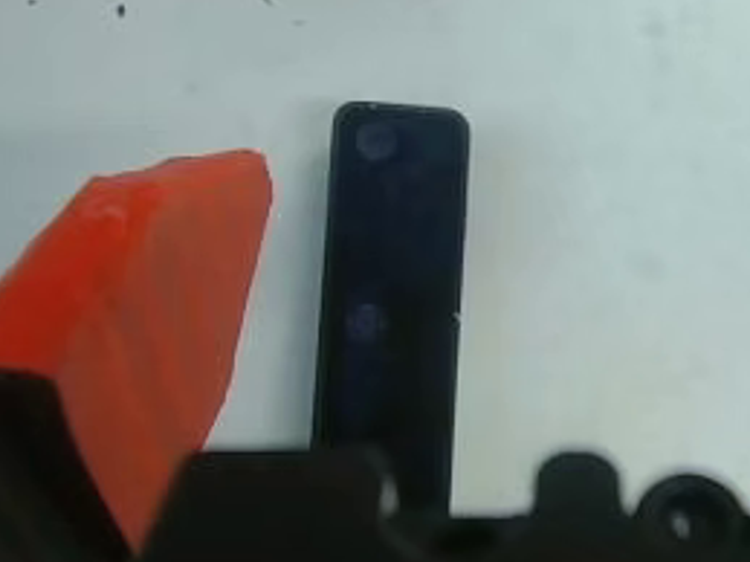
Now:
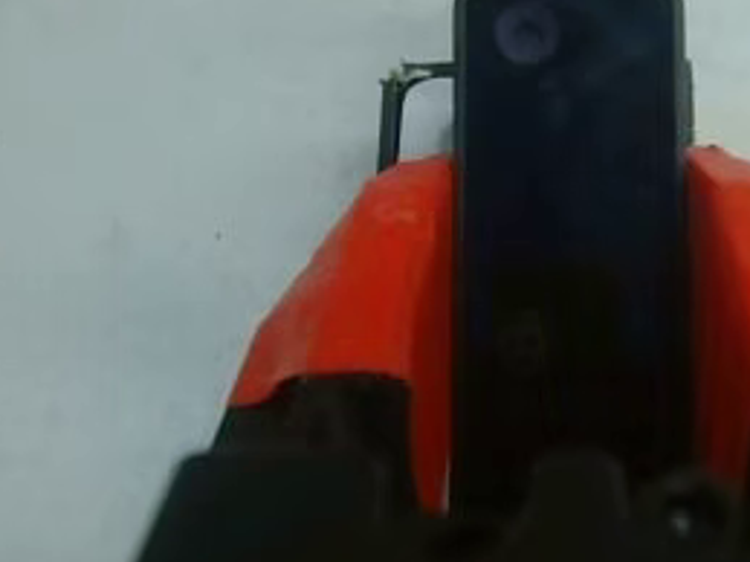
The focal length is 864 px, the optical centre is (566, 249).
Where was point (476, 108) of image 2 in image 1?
moved
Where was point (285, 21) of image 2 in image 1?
out of view
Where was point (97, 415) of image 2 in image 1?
out of view
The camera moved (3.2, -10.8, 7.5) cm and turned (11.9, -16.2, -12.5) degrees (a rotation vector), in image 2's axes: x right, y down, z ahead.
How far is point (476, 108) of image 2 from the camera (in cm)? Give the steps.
In image 1: it moved, so can't triangulate
Depth by eye ≈ 11.2 cm
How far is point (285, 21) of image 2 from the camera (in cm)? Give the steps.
In image 1: out of view, so can't triangulate
Depth by eye ≈ 16.8 cm
